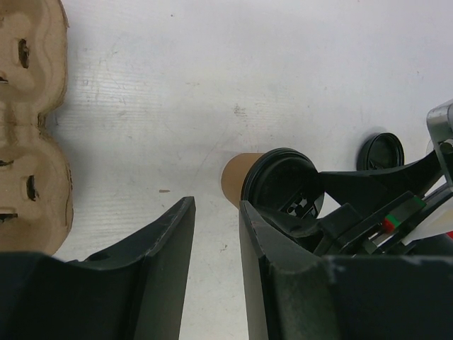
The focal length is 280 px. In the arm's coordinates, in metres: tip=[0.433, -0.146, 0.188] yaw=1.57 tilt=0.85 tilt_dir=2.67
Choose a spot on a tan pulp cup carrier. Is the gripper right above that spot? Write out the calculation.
Tan pulp cup carrier: at (35, 175)
Where the gripper would land: (150, 167)
Offset right in the picture ≈ -0.100 m
Offset up in the picture ≈ 0.003 m
Picture right, in the arm's axes = (cos(yaw), sin(yaw)) = (cos(1.57), sin(1.57)) = (0.001, 1.000)
Picture up, in the arm's axes = (-sin(yaw), cos(yaw)) = (-1.000, 0.001)
Move = offset right × picture right + offset up × picture up = -0.100 × (0.001, 1.000) + 0.003 × (-1.000, 0.001) = (-0.003, -0.100) m
Target = tip + move = (0.433, -0.146) + (-0.003, -0.100) = (0.430, -0.246) m
Distance to move = √((-0.003)² + (-0.100)²) = 0.100 m
Lined up (within 0.02 m)? 0.100 ≥ 0.02, so no
